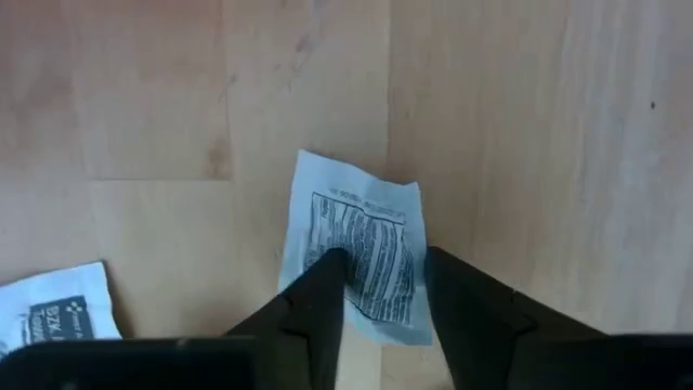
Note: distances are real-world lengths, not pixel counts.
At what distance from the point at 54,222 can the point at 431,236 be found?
0.363 ft

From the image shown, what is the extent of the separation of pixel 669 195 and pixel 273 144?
0.112m

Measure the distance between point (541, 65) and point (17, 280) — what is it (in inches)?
6.43

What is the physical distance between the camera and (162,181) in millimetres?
99

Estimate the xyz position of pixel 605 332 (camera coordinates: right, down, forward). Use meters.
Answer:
(0.080, 0.042, 0.108)

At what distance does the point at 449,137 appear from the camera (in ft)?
0.310

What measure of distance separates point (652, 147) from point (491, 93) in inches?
1.87

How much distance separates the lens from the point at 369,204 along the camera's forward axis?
3.84 inches

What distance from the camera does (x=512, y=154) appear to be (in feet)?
0.312

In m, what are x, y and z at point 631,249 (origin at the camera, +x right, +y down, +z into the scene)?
(0.083, 0.015, 0.101)

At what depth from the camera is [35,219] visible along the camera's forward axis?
0.102 m

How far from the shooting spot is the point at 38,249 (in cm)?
10.4

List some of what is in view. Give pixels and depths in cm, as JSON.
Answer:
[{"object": "white packet", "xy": [363, 260], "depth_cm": 10.1}, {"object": "matt pale wood tabletop", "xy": [520, 129], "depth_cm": 9.3}]

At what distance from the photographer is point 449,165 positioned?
9.6 centimetres

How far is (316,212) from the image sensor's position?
100mm
